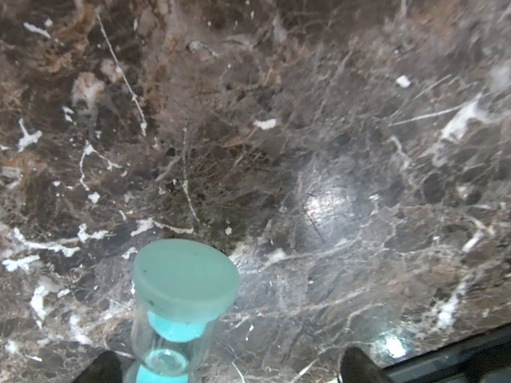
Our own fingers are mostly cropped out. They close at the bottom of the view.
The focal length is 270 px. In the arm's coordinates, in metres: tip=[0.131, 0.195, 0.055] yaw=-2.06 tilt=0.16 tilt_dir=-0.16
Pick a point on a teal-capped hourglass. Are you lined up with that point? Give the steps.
Teal-capped hourglass: at (185, 277)
Spot straight below the gripper: (238, 281)
Gap right in the image ≈ -0.019 m
Gap up in the image ≈ 0.021 m
Image right, in the arm's axes = (cos(yaw), sin(yaw)) = (cos(-2.06), sin(-2.06)) = (-0.470, -0.883)
Image up, in the arm's axes = (-sin(yaw), cos(yaw)) = (0.883, -0.470)
Move = gap right * image right + gap up * image up = -0.019 * (-0.470, -0.883) + 0.021 * (0.883, -0.470) = (0.027, 0.007) m
New position = tip + move = (0.131, 0.195) + (0.027, 0.007) = (0.158, 0.202) m
Length of the move = sqrt(0.027^2 + 0.007^2) = 0.028 m
Lined up (within 0.02 m)? 0.028 >= 0.02, so no
